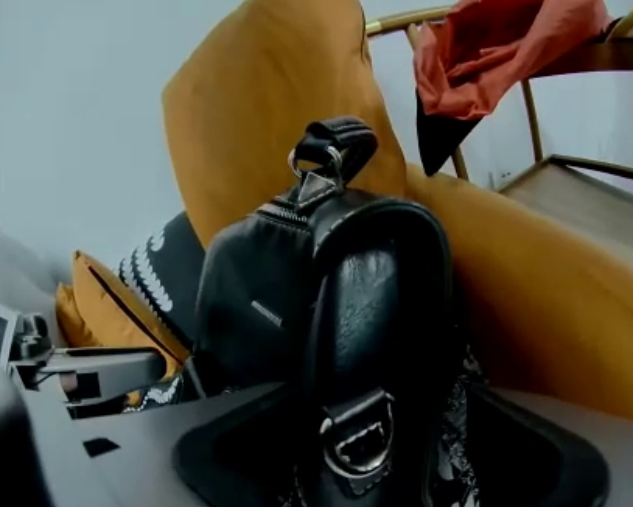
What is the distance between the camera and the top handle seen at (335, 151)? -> The top handle seen at (335, 151) lies at roughly 0.113 m from the camera.
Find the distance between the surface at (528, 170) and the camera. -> The camera's distance to the surface at (528, 170) comes out to 0.350 m.
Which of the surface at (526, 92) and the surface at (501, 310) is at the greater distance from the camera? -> Of the surface at (526, 92) and the surface at (501, 310), the one with the larger depth is the surface at (526, 92).
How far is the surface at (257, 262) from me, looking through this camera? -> The z-distance from the camera to the surface at (257, 262) is 0.172 m.
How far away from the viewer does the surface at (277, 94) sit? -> The estimated depth of the surface at (277, 94) from the camera is 0.228 m.
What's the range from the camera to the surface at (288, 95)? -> The surface at (288, 95) sits 0.223 m from the camera.
